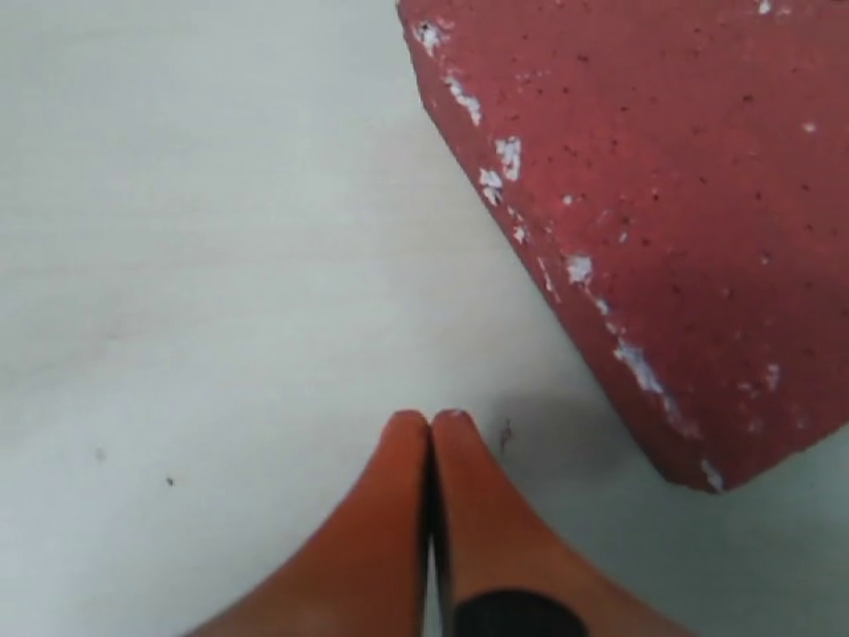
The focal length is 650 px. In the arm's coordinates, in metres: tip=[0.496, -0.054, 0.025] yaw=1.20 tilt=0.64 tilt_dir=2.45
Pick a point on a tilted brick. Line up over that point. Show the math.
Tilted brick: at (663, 199)
Spot straight below the gripper: (387, 461)
Gap right in the image: about 0.039 m
Gap up in the image: about 0.048 m
Image right, in the arm's axes = (cos(yaw), sin(yaw)) = (cos(1.20), sin(1.20)) = (0.362, 0.932)
Image up, in the arm's axes = (-sin(yaw), cos(yaw)) = (-0.932, 0.362)
Move = gap right * image right + gap up * image up = 0.039 * (0.362, 0.932) + 0.048 * (-0.932, 0.362) = (-0.031, 0.054) m
Target = tip + move = (0.496, -0.054) + (-0.031, 0.054) = (0.465, 0.000) m
Length of the move = sqrt((-0.031)^2 + 0.054^2) = 0.062 m
Lined up before the move (within 0.02 m)? 0.062 >= 0.02, so no
